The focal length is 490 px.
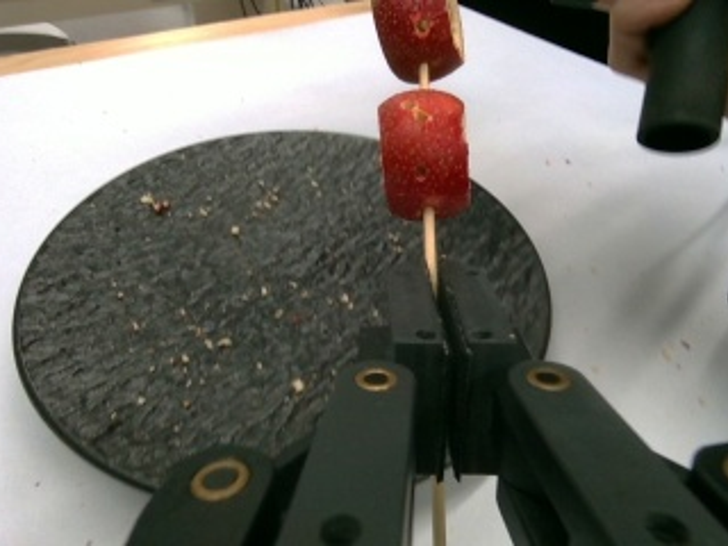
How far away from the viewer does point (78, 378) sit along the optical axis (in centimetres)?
16.4

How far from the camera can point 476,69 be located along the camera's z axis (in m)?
0.433

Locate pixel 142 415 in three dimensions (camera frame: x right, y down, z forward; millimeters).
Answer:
(-70, 45, 158)

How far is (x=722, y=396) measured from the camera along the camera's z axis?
0.643 ft

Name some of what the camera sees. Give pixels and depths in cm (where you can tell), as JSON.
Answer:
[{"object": "slate plate", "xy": [183, 296], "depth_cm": 20.4}, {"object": "thin wooden skewer", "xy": [428, 242]}]

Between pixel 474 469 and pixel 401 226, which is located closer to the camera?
pixel 474 469

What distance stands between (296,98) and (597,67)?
0.968 ft

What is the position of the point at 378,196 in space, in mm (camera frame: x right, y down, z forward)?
(8, -40, 260)

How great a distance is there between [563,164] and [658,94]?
17.7 centimetres

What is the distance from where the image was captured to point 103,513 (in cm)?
15.3

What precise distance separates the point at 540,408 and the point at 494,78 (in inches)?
16.17

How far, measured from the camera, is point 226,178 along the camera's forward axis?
257 millimetres

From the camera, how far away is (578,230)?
0.271 metres

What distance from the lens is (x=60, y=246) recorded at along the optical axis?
0.204 metres

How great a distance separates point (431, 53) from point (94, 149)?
0.254 m

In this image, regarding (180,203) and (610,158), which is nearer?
(180,203)

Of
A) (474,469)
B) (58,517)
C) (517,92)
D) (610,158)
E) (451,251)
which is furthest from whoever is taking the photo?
(517,92)

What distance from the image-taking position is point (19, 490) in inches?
6.15
